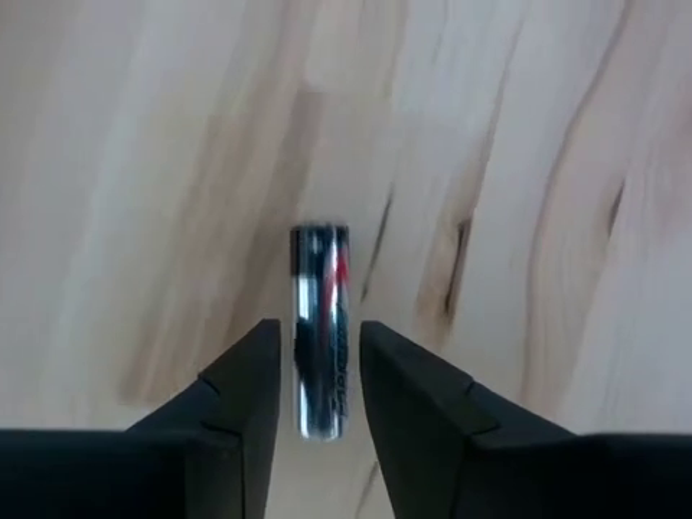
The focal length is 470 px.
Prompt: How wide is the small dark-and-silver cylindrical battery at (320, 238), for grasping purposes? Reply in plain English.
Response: roughly 0.012m

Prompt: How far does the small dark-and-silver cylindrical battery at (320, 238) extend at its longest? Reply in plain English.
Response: I make the small dark-and-silver cylindrical battery at (320, 238) about 0.051m.

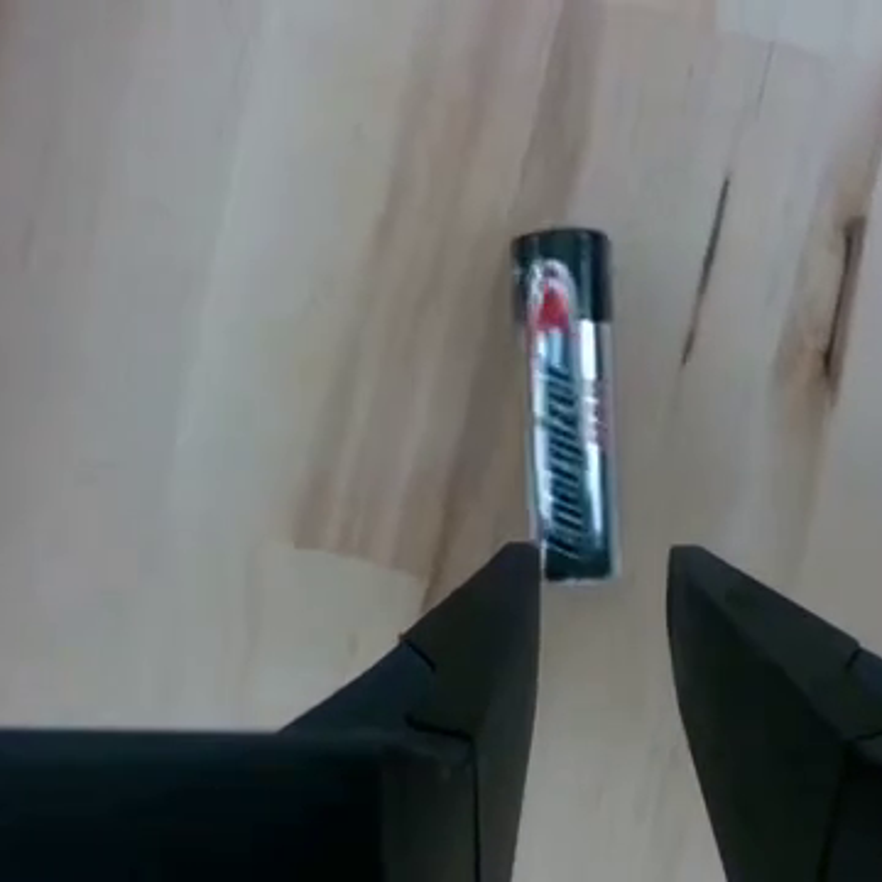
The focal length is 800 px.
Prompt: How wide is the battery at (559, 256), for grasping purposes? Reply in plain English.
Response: roughly 0.012m

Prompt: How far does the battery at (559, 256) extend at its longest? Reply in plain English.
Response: I make the battery at (559, 256) about 0.050m.

